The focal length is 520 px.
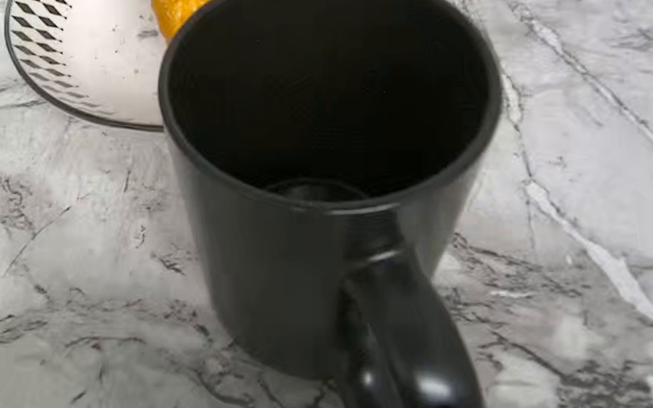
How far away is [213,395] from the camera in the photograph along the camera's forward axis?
175mm

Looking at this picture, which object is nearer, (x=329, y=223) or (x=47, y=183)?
(x=329, y=223)

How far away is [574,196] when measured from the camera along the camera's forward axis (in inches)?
9.08

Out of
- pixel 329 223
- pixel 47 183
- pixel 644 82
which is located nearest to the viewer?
pixel 329 223

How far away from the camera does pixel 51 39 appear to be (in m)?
0.240

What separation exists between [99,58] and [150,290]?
0.130 metres

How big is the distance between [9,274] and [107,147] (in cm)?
6.9

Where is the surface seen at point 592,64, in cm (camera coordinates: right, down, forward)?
(11.2, -6.0, 27.0)

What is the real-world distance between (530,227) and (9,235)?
0.205 m

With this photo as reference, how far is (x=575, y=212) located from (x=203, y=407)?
0.495 feet

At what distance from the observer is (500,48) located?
0.272 metres

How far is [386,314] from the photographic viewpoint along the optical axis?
108 millimetres

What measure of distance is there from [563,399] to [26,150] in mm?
225

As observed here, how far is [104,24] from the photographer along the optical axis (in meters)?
0.267

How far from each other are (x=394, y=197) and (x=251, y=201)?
0.027m

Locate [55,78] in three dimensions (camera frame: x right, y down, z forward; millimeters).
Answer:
(-123, -54, 215)

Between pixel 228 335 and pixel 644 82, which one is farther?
pixel 644 82

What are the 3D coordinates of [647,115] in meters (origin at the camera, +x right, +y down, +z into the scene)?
(0.124, -0.036, 0.255)

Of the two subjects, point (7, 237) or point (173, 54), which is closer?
point (173, 54)

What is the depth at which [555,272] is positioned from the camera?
213mm

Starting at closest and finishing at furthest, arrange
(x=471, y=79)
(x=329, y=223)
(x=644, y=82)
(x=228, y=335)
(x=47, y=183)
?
(x=329, y=223) < (x=471, y=79) < (x=228, y=335) < (x=47, y=183) < (x=644, y=82)

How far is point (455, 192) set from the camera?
11.8 cm

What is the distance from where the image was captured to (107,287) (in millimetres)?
191
